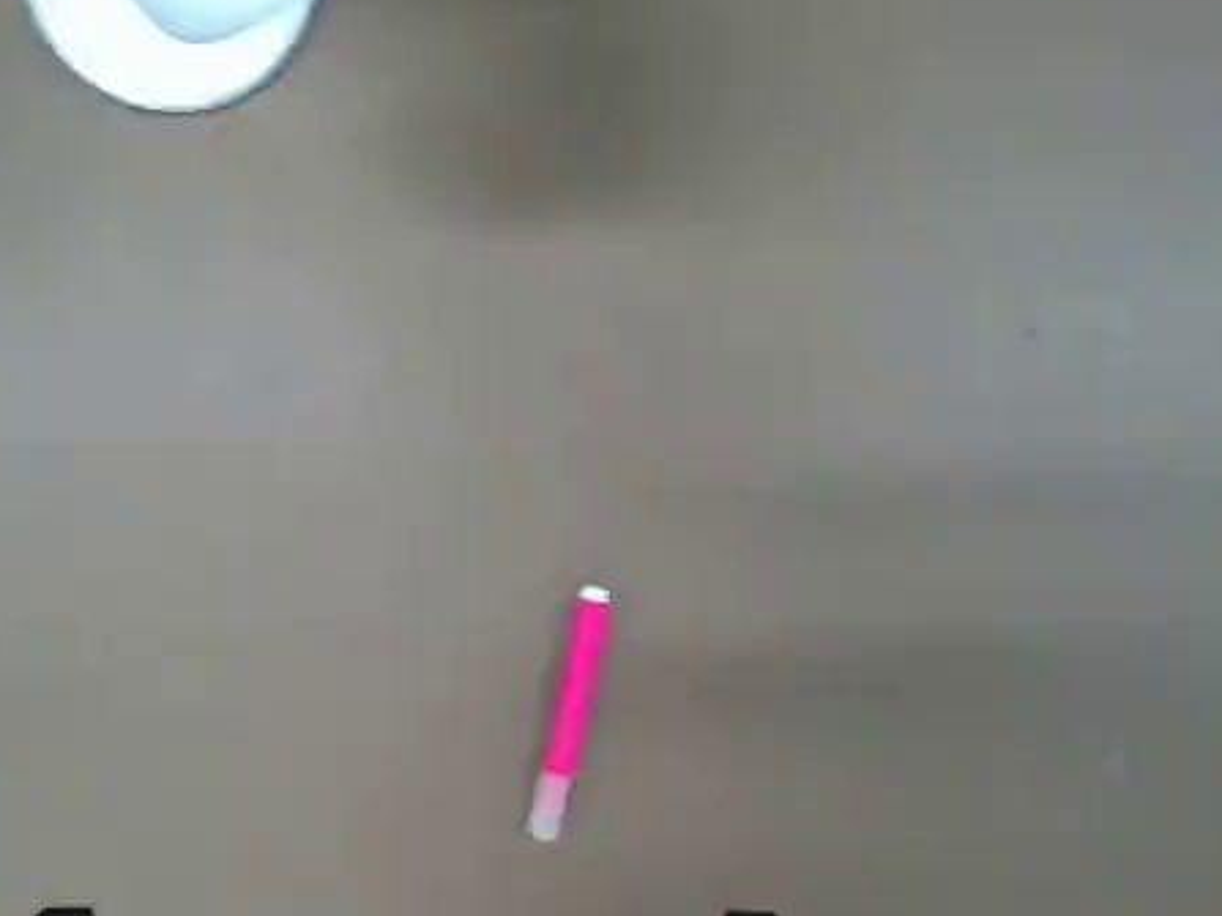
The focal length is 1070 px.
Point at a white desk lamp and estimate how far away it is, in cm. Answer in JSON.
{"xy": [179, 9], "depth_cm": 25.6}
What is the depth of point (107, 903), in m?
0.571
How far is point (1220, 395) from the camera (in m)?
0.505
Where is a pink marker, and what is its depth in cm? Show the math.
Position in the image: (591, 611)
Edge pixels: (543, 841), (597, 587)
Apparent size = √((597 - 543)² + (841 - 587)²) = 260 px
True size ≈ 13.4 cm
Distance from the camera = focal length · true size / apparent size = 1070 · 13.4 / 260 = 55.1 cm
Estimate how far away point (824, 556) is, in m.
0.525
